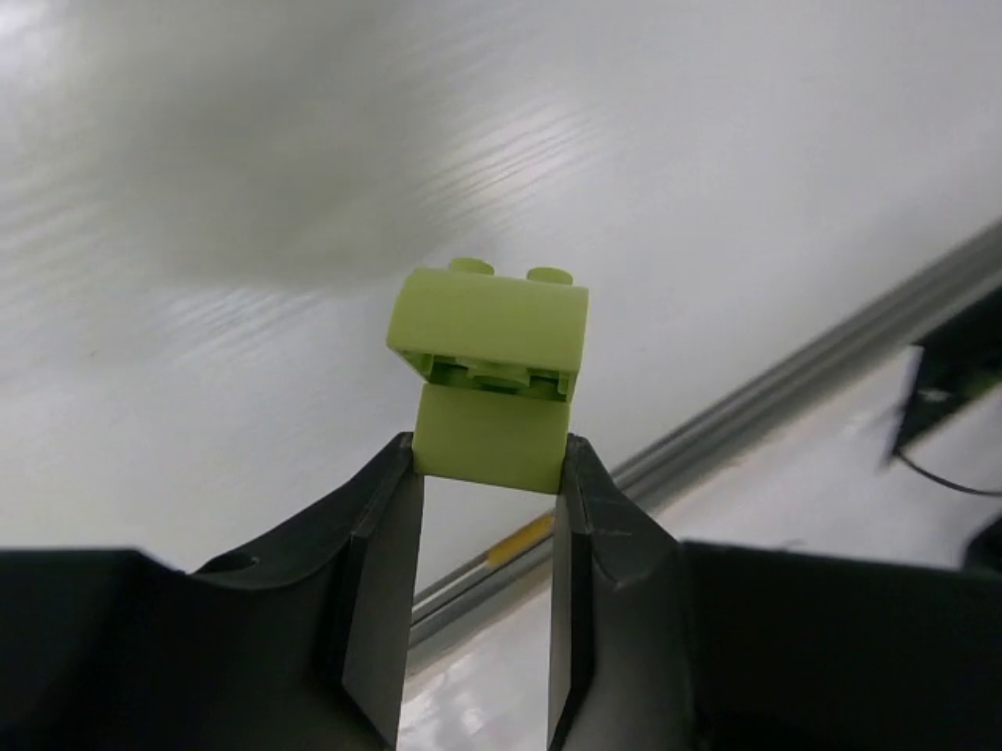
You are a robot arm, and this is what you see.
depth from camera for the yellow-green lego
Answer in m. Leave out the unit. 0.102
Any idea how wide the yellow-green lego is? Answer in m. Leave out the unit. 0.031
